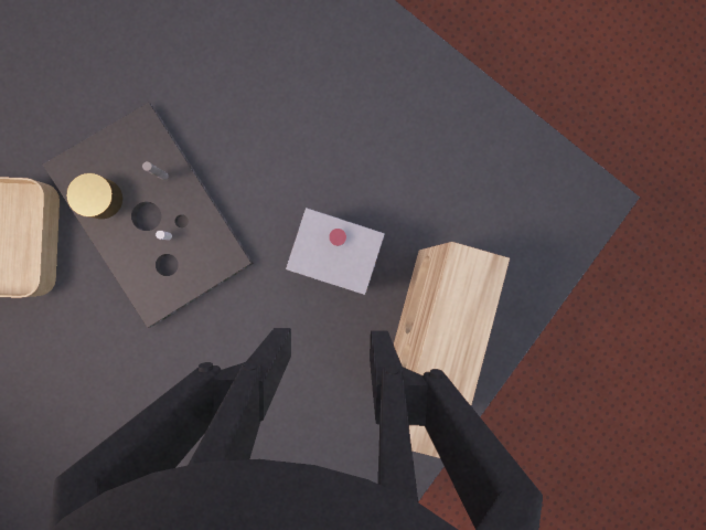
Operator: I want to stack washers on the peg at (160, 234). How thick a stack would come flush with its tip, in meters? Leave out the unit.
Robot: 0.017
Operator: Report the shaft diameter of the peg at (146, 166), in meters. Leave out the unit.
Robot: 0.009
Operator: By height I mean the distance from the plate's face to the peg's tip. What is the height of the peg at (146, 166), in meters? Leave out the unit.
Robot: 0.037
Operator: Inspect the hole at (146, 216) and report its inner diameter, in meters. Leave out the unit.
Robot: 0.033
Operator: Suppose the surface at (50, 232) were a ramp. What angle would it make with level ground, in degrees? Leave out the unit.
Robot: 90
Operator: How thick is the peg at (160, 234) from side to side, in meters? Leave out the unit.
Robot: 0.009
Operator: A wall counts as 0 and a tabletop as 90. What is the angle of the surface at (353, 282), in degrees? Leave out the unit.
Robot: 90
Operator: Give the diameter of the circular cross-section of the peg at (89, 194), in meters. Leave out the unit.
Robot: 0.045
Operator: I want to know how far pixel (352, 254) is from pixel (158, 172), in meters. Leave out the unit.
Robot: 0.224
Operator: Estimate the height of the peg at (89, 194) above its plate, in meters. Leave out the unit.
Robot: 0.020
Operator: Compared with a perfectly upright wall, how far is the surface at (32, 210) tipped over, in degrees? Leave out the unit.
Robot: 90
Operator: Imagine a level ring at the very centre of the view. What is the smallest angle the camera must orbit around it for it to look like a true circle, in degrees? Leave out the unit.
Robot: 3
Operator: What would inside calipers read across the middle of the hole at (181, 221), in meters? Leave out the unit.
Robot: 0.015
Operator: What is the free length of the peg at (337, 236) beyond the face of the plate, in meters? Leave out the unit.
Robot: 0.007
